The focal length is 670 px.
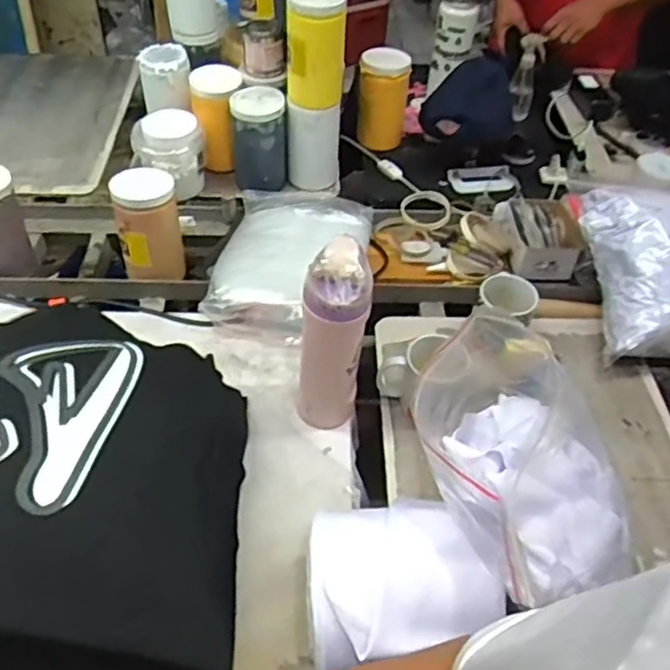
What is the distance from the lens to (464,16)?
1321 mm

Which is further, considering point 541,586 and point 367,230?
point 367,230

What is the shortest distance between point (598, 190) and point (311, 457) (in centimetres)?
60.8

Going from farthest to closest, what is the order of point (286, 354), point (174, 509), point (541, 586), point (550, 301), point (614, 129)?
point (614, 129), point (550, 301), point (286, 354), point (174, 509), point (541, 586)

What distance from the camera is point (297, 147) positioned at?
1207mm

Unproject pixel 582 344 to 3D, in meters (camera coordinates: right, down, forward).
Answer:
(0.369, 0.013, 0.996)

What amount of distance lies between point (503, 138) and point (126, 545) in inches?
39.85

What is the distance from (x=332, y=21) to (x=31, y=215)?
25.19 inches

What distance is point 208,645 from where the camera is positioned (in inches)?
25.31

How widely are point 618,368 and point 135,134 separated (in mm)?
882

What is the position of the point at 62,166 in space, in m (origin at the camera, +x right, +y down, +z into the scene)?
(-0.529, -0.328, 1.291)

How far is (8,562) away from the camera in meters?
0.556

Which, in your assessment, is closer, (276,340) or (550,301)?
(276,340)

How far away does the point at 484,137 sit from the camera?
1.277m

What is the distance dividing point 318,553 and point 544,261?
65.9 centimetres

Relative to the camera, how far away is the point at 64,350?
745 mm

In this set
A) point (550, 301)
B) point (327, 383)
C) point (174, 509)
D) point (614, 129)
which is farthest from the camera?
point (614, 129)

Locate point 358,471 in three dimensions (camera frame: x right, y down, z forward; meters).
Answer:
(0.033, 0.192, 0.937)

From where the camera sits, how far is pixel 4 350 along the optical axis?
733 mm

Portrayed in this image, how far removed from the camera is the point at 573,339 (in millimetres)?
1007

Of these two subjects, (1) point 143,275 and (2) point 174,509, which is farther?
(1) point 143,275

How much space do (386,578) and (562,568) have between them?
0.158 metres

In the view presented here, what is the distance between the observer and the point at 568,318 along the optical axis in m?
1.070
